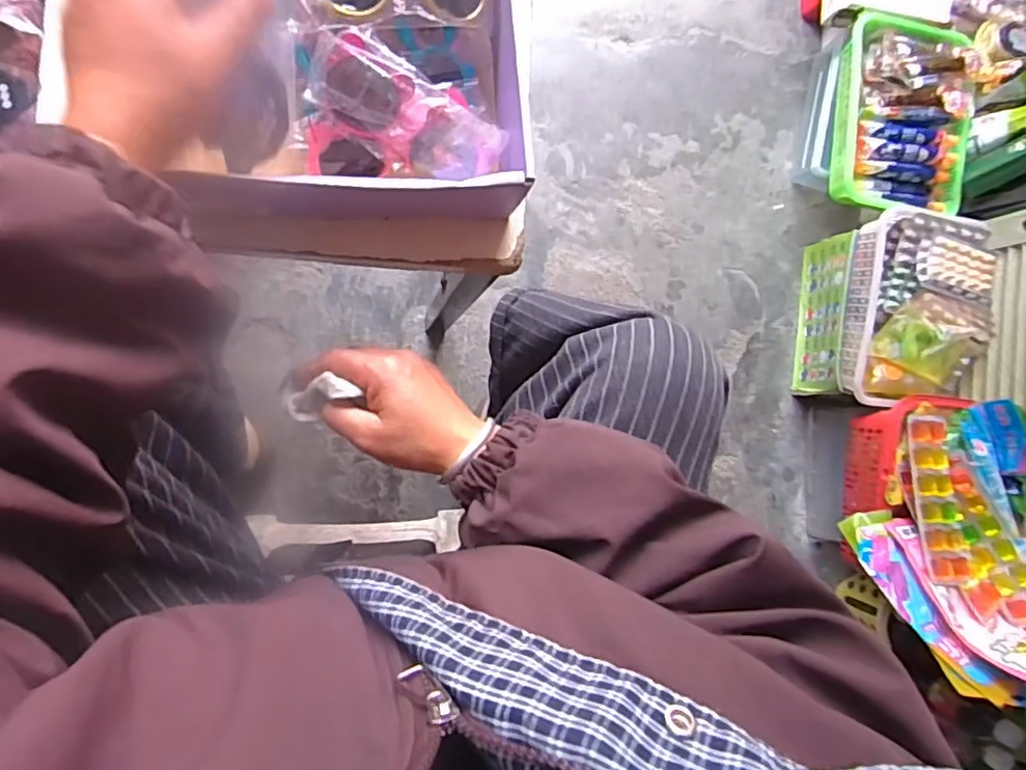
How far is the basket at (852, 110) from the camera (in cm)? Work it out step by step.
Opposite edges: (883, 12), (883, 209)
Real size ≈ 29.6 cm
Size in pixels = 209 - 12 = 197 px
Focal length ≈ 630 px
Depth = focal length * real size / size in pixels = 630 * 29.6 / 197 = 94.7 cm
